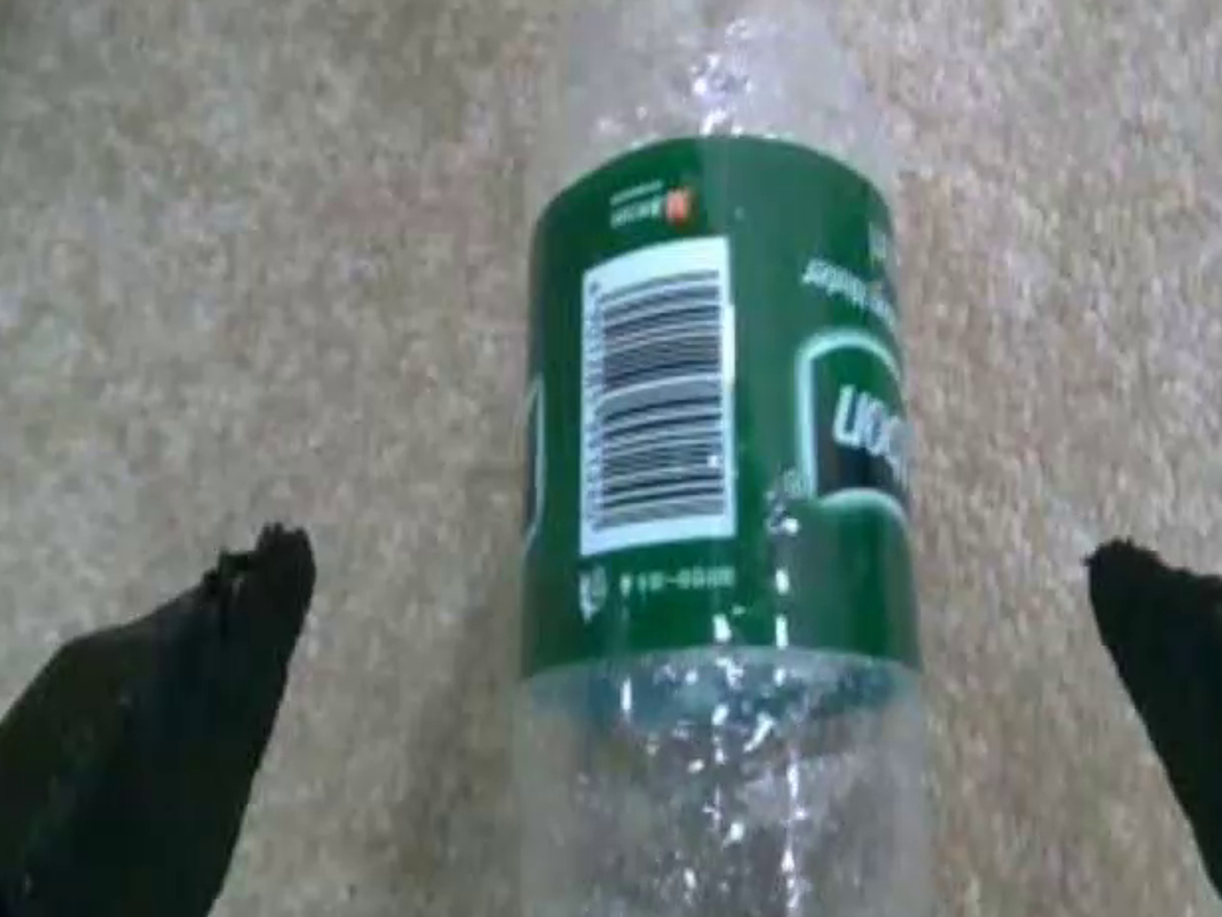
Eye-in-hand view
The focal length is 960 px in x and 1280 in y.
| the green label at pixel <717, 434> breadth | 2 inches |
